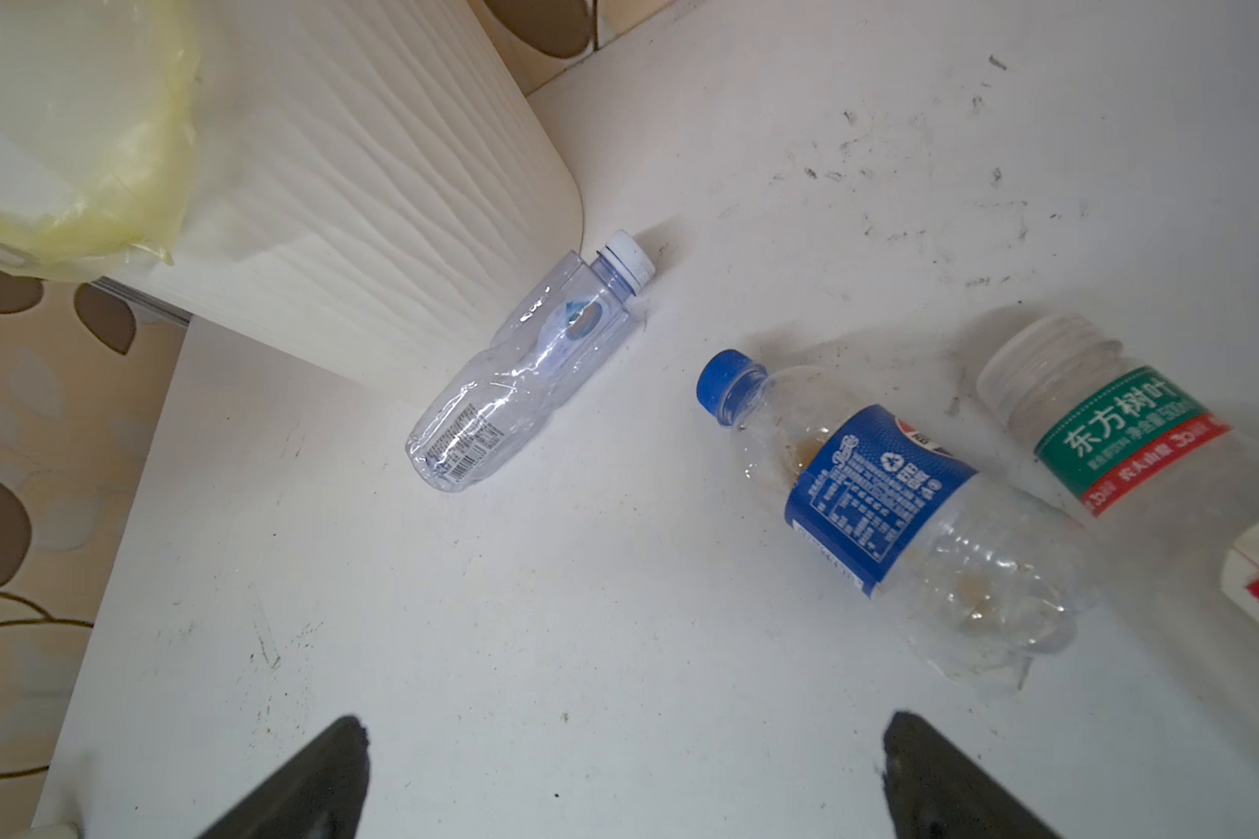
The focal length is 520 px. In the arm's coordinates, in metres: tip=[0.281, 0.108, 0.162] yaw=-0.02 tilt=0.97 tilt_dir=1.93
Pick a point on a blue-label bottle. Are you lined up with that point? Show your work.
Blue-label bottle: pixel (887, 504)
Spot straight below the gripper: (797, 720)
Gap right in the image ≈ 0.050 m
Gap up in the image ≈ 0.064 m
Image right, in the arm's axes = (cos(yaw), sin(yaw)) = (cos(-0.02), sin(-0.02)) = (1.000, -0.020)
Image up, in the arm's axes = (-sin(yaw), cos(yaw)) = (0.020, 1.000)
Move = gap right · image right + gap up · image up = 0.050 · (1.000, -0.020) + 0.064 · (0.020, 1.000) = (0.051, 0.063) m
Target = tip + move = (0.281, 0.108) + (0.051, 0.063) = (0.332, 0.171) m
Distance to move = √(0.051² + 0.063²) = 0.081 m
Lined up (within 0.02 m)? 0.081 ≥ 0.02, so no
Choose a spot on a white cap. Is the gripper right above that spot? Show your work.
White cap: pixel (627, 262)
Spot straight below the gripper: (797, 720)
Gap right in the image ≈ -0.057 m
Gap up in the image ≈ 0.220 m
Image right, in the arm's axes = (cos(yaw), sin(yaw)) = (cos(-0.02), sin(-0.02)) = (1.000, -0.020)
Image up, in the arm's axes = (-sin(yaw), cos(yaw)) = (0.020, 1.000)
Move = gap right · image right + gap up · image up = -0.057 · (1.000, -0.020) + 0.220 · (0.020, 1.000) = (-0.053, 0.221) m
Target = tip + move = (0.281, 0.108) + (-0.053, 0.221) = (0.228, 0.329) m
Distance to move = √((-0.053)² + 0.221²) = 0.227 m
Lined up (within 0.02 m)? 0.227 ≥ 0.02, so no
